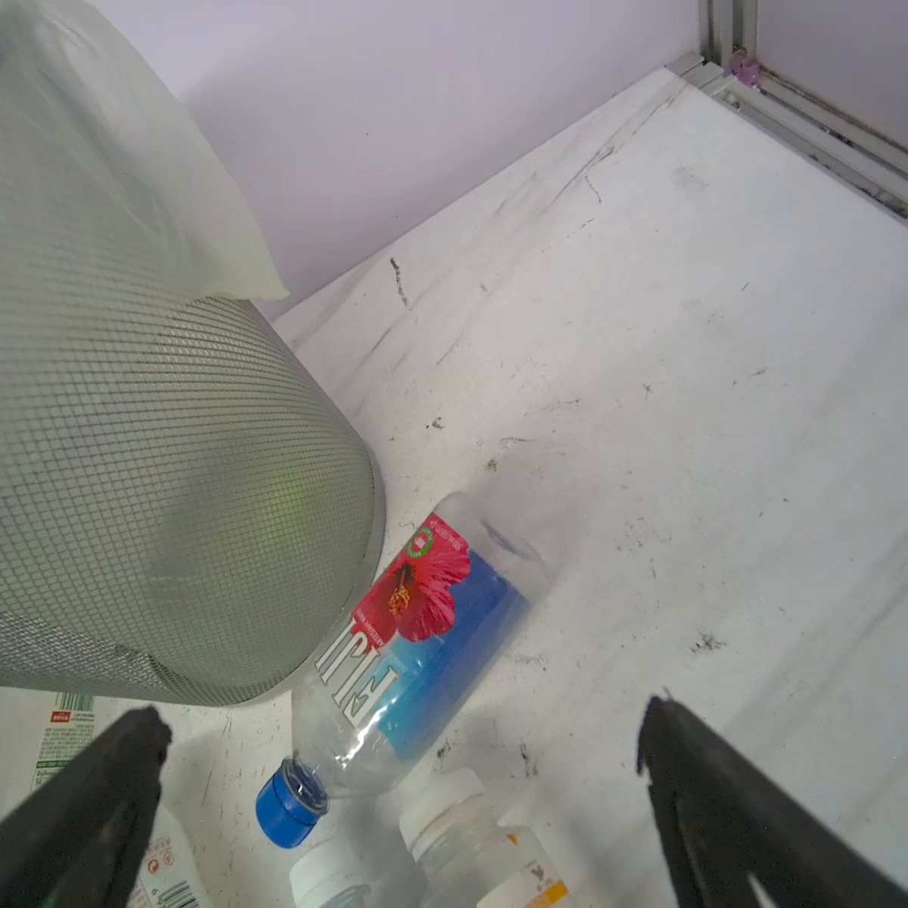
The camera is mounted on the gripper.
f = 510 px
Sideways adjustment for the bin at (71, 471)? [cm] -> 11.1 cm to the left
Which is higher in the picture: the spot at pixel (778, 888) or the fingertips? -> the fingertips
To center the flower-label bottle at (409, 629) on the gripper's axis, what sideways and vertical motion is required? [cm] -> 0.4 cm to the right and 8.9 cm down
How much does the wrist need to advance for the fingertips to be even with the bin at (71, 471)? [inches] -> 3.4 in
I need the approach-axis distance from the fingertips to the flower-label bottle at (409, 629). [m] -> 0.112 m
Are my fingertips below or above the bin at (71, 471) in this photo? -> below
